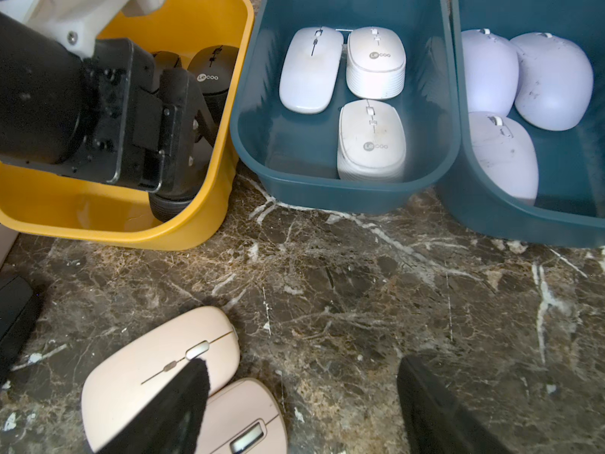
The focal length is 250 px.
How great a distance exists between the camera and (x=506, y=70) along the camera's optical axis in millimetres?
237

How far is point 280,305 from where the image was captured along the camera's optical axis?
0.20 meters

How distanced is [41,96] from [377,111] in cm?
22.7

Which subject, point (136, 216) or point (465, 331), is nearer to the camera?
point (465, 331)

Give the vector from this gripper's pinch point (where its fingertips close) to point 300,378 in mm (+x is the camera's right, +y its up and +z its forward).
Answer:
(-3, -53, 91)

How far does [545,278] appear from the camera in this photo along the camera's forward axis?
205 mm

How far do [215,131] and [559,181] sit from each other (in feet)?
0.98

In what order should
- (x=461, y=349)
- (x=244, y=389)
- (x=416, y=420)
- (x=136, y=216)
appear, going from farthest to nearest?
(x=136, y=216), (x=461, y=349), (x=244, y=389), (x=416, y=420)

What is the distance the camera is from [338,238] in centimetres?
22.2

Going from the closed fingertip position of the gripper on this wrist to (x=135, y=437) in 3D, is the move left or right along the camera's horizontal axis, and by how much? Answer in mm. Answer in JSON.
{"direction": "left", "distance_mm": 40}

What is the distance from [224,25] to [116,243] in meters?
0.23

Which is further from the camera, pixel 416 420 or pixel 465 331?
pixel 465 331

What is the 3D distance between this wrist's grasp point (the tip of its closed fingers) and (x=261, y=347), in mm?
110

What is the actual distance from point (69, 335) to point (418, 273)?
28.5 centimetres

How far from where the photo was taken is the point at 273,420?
16.0 cm

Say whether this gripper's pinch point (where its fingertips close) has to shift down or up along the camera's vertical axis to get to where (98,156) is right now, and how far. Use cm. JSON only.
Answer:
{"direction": "up", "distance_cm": 8.2}

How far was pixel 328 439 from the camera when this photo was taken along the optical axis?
0.570 ft

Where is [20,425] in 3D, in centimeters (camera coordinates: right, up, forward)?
(-20.2, -13.2, 18.3)

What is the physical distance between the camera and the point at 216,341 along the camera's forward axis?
0.590 feet

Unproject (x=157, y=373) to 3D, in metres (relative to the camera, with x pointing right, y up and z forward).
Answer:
(-0.096, -0.090, 0.168)

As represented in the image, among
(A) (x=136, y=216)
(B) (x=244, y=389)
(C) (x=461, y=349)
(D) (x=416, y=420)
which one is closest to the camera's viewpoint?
(D) (x=416, y=420)

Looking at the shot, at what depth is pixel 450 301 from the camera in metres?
0.20

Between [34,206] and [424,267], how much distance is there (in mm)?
312

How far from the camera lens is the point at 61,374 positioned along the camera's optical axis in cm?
19.4

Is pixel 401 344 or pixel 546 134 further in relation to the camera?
pixel 546 134

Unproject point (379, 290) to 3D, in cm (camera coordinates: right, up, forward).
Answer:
(6.2, -4.7, 20.6)

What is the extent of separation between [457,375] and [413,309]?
50 mm
